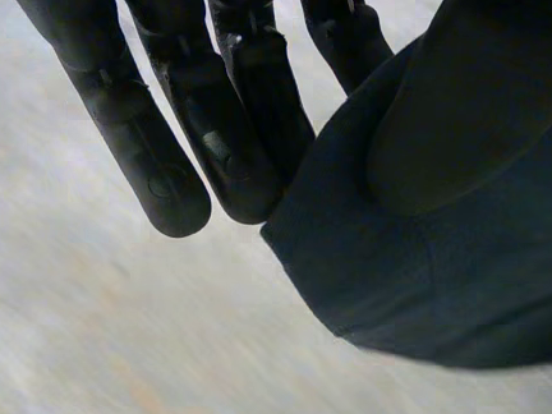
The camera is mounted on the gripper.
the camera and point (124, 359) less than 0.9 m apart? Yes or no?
Yes.
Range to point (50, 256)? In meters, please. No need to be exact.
0.70
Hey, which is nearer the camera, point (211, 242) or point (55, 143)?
point (211, 242)
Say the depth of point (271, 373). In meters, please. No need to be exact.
0.58
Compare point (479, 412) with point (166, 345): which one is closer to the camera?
point (479, 412)
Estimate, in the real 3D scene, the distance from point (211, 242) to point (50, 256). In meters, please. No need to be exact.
0.23
